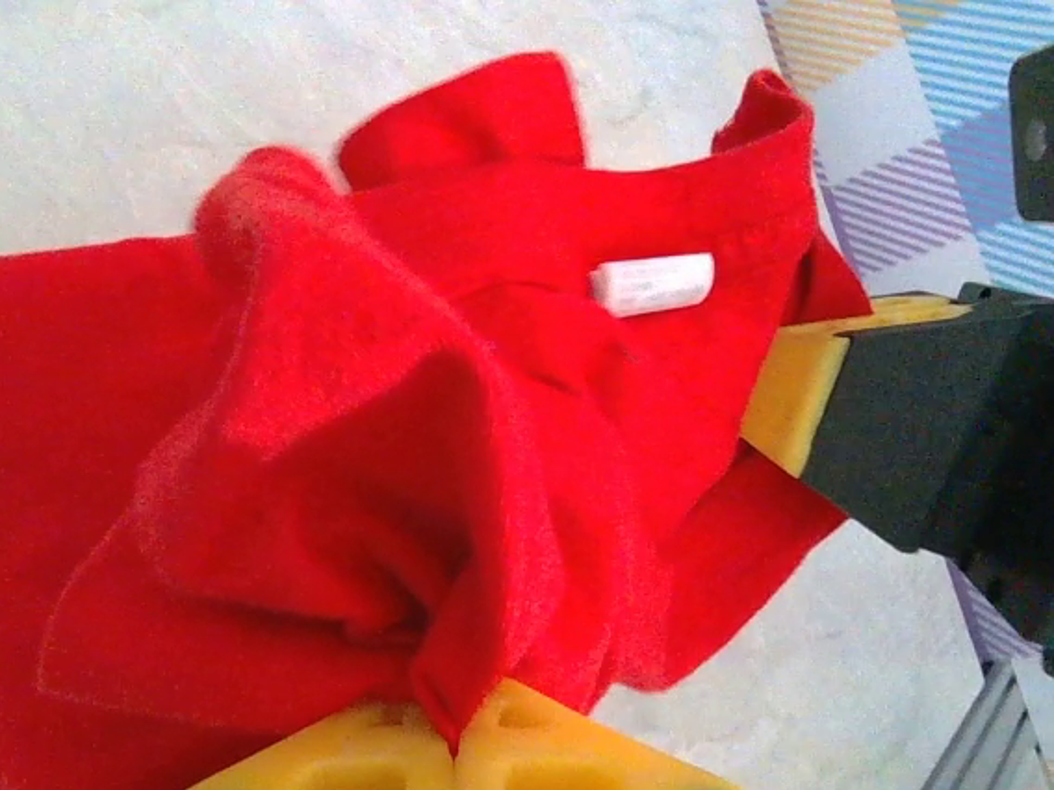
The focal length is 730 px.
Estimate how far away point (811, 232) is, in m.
0.164
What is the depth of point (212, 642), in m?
0.087
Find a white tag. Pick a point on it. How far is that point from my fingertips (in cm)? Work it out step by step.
Where the fingertips would meet: at (455, 723), depth ~ 9.3 cm
White tag: at (650, 282), depth ~ 14.2 cm
Forward = object depth - fingertip depth = 14.2 - 9.3 = 4.9 cm
Right of the fingertips ~ 3.8 cm
Down from the fingertips ~ -6.7 cm
Distance = sqrt(forward**2 + right**2 + down**2) = sqrt(4.9**2 + 3.8**2 + (-6.7)**2) = 9.1 cm
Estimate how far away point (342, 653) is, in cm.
8.5
